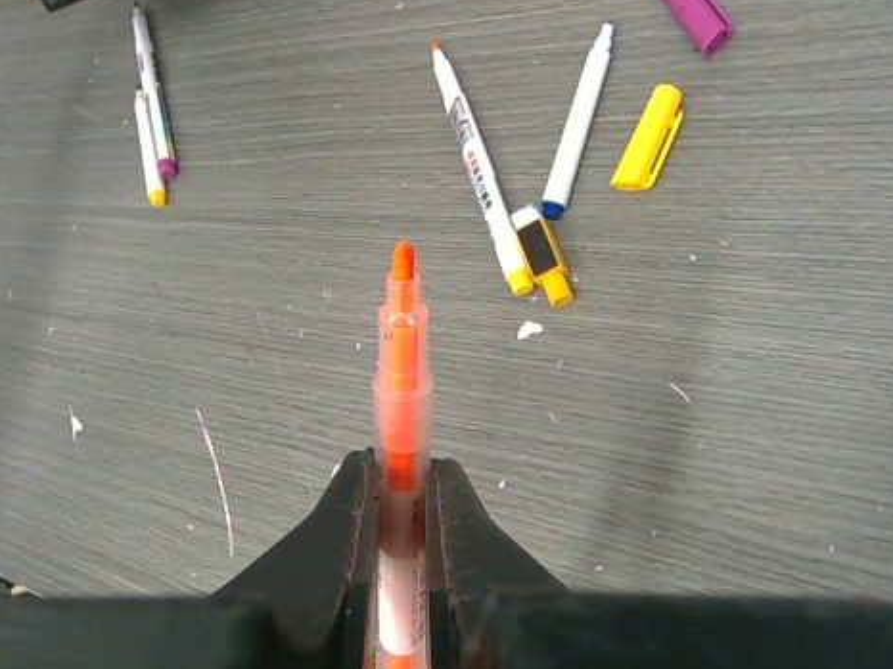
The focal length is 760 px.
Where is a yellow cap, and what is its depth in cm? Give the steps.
Pixel: (658, 129)
Endpoints: (629, 188), (676, 89)
Apparent size = sqrt((676 - 629)^2 + (188 - 89)^2) = 110 px
Actual size ≈ 4.1 cm
Distance from the camera = focal length * actual size / apparent size = 760 * 4.1 / 110 = 28.3 cm
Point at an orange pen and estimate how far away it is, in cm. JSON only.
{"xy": [401, 378], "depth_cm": 12.2}
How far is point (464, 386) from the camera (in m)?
0.316
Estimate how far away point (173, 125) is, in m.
0.439
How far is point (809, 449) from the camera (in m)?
0.248
